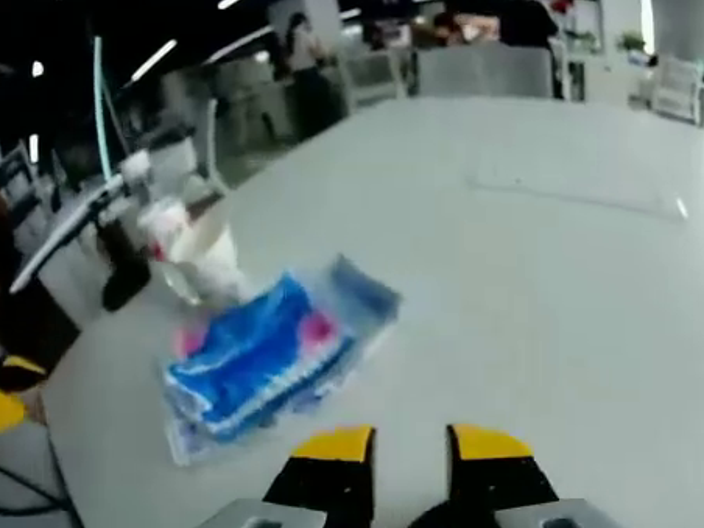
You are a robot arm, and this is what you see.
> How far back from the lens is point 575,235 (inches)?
Point 575,235 sits about 10.7 inches away.
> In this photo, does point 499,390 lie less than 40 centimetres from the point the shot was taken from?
yes
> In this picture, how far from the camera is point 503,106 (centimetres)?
The camera is 70.4 centimetres from point 503,106.
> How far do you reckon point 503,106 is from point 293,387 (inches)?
It comes to 31.7 inches.
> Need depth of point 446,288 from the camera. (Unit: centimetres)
I'd estimate 26.6 centimetres.
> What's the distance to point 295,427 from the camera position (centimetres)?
It's 20.1 centimetres away.
